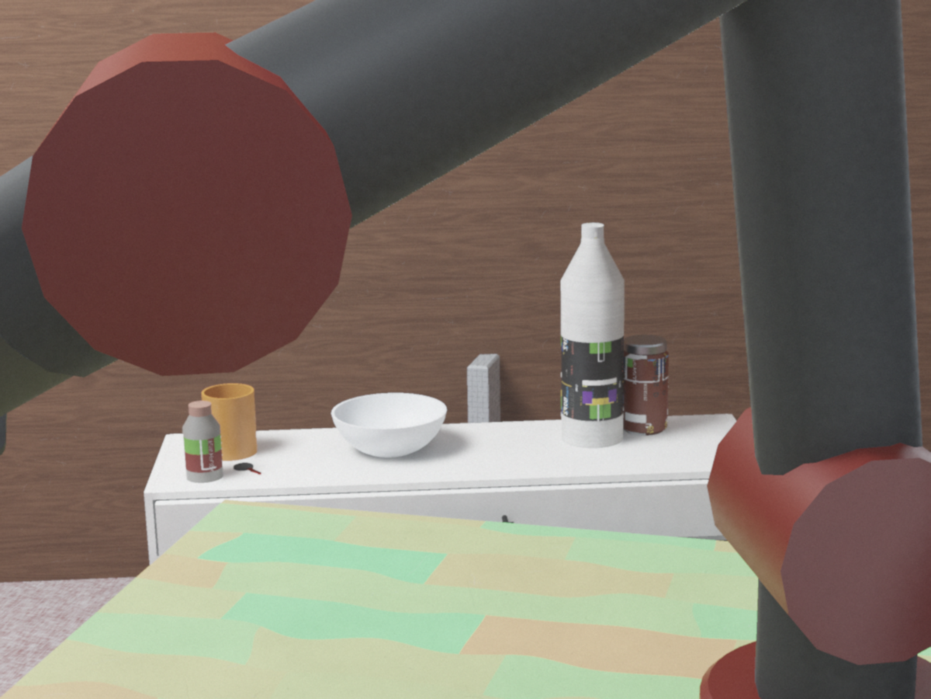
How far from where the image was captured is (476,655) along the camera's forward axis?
2.898ft

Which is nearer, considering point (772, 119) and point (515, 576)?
point (772, 119)

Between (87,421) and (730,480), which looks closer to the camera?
(730,480)

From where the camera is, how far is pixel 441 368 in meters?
2.90

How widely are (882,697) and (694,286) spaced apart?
2.19m

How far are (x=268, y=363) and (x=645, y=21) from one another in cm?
234.3

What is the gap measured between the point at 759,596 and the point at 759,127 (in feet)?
0.75

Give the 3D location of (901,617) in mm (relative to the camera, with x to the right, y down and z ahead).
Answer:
(193, 118, 700)

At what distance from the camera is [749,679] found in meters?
0.78

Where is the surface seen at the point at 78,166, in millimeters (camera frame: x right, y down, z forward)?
(-114, -54, 468)

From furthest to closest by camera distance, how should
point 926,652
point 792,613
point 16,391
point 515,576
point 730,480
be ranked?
point 515,576 > point 926,652 > point 730,480 > point 792,613 > point 16,391

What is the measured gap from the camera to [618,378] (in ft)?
7.30

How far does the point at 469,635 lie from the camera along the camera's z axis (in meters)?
0.91

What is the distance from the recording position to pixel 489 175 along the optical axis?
2811mm

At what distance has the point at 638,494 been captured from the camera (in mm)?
2129

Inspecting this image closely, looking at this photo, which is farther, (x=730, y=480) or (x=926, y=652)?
(x=926, y=652)

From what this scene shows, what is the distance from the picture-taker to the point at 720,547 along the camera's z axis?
1.02 meters

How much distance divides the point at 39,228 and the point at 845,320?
35.4 centimetres

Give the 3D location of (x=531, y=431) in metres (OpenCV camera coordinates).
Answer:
(0.097, 0.119, 2.313)

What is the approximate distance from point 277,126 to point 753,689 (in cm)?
42.1

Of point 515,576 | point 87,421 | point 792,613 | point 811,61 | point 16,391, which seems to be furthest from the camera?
point 87,421

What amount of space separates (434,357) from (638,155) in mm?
517

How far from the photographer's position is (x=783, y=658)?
0.74 m
